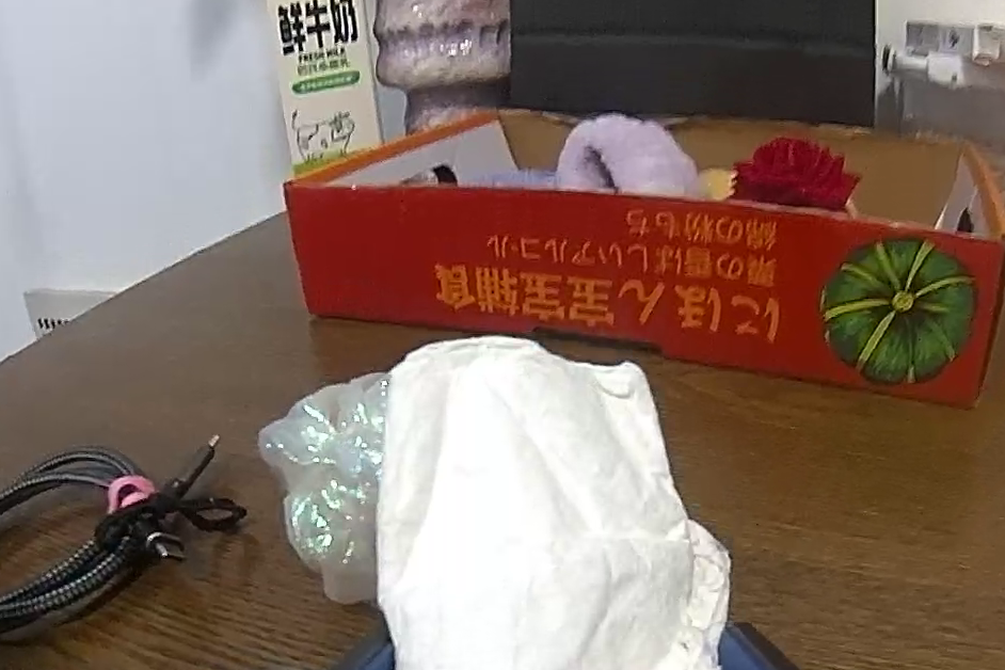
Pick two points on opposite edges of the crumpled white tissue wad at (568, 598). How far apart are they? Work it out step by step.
True size: about 6.1 cm
Edge pixels: (378, 607), (730, 591)
Size in the image = sqrt((730 - 378)^2 + (607 - 591)^2) = 352 px
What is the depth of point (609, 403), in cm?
15.2
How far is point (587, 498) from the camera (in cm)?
13.5
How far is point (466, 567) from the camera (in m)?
0.12
